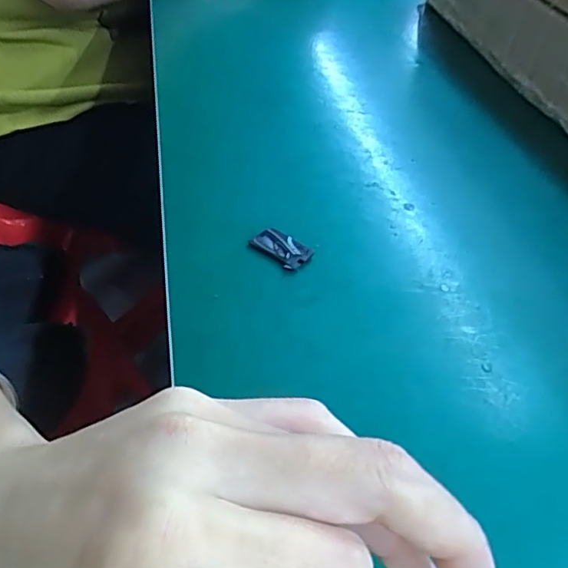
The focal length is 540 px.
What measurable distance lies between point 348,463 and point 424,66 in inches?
19.67

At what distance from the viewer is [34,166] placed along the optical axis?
0.693 metres

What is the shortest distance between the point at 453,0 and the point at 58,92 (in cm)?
46.1

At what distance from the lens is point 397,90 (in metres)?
0.617

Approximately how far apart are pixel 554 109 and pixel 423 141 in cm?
31.2

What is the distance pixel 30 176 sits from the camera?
0.698 m

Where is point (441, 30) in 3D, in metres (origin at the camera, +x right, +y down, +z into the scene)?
(0.132, -0.213, 0.469)

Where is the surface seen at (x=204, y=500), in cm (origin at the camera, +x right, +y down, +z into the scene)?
(-1.6, 4.4, 10.8)

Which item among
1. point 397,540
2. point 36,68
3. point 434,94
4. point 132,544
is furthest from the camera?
point 36,68

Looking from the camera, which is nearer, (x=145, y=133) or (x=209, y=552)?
(x=209, y=552)

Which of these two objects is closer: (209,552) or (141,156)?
(209,552)

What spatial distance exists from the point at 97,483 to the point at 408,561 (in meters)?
0.089

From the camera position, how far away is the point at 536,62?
1.167ft

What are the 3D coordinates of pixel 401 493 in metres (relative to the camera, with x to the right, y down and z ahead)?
(0.026, 0.047, 0.122)

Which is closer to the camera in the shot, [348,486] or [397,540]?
[348,486]

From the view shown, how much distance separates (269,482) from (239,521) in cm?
1.2

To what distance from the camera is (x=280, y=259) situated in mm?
287

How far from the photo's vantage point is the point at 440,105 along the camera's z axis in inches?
22.42

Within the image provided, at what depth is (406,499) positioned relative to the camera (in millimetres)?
122

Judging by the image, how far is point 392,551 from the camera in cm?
14.9

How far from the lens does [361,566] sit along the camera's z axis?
0.117 metres

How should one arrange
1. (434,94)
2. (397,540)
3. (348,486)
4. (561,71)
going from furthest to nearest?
(434,94), (561,71), (397,540), (348,486)

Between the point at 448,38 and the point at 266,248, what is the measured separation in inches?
11.58
